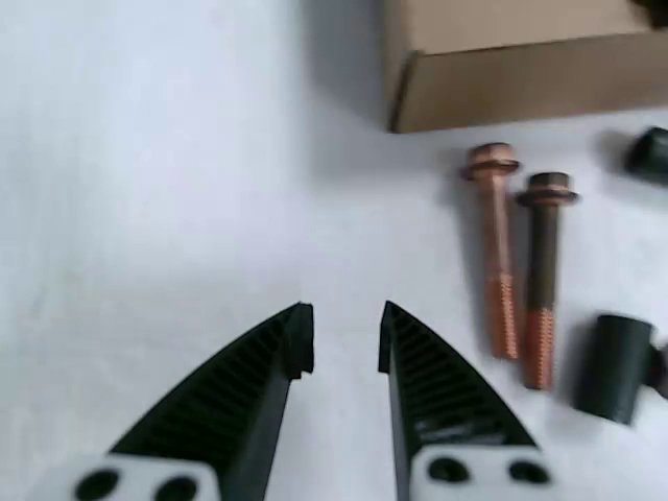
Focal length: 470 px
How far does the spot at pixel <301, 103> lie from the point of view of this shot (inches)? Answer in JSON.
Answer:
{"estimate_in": 7.5}
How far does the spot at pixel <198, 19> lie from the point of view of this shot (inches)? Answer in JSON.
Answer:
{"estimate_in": 7.9}
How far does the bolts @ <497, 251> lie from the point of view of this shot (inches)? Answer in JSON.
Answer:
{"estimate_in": 6.5}
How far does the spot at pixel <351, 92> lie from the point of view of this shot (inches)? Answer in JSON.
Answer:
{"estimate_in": 7.5}
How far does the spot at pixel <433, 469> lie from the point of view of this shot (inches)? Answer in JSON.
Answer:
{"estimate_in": 3.0}
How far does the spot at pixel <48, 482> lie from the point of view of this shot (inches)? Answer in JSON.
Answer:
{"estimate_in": 2.8}
